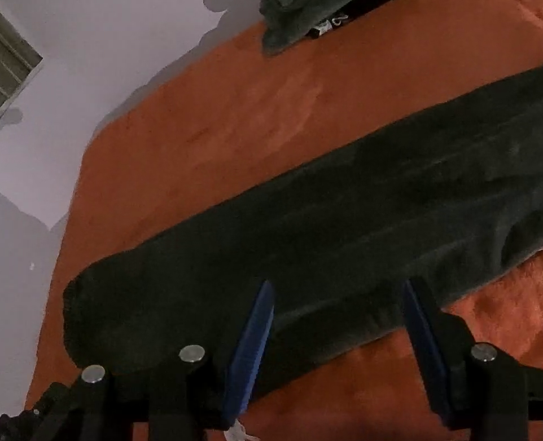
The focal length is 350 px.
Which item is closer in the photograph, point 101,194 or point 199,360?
point 199,360

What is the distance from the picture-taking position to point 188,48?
105.9 cm

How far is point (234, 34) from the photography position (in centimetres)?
102.2

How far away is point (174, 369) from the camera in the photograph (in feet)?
0.27

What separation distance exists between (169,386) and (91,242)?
2.764ft

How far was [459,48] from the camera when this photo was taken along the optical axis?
1.318 ft

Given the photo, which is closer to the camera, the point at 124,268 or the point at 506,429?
the point at 506,429

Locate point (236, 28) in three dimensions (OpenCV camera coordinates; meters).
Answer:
(-0.137, -0.622, 1.007)

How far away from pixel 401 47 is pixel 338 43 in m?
0.14

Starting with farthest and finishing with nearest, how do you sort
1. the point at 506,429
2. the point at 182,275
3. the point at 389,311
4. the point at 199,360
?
1. the point at 182,275
2. the point at 389,311
3. the point at 199,360
4. the point at 506,429

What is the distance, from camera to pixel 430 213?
0.32 metres

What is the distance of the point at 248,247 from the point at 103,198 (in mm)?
591

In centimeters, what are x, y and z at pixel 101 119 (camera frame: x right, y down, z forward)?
(-71.0, -38.9, 124.9)

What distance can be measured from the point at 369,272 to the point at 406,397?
132 mm

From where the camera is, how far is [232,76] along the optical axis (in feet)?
2.42

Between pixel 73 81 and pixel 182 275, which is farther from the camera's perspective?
pixel 73 81

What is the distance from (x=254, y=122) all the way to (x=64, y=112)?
3.330ft

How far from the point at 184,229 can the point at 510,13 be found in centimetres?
63.3

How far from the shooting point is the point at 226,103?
69.2 cm

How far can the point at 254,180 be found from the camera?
52.2 centimetres

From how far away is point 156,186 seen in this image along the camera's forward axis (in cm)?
69.8

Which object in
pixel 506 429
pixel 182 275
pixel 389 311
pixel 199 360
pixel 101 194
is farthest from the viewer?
pixel 101 194

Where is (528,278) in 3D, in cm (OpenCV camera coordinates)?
(23.7, 6.0, 25.6)
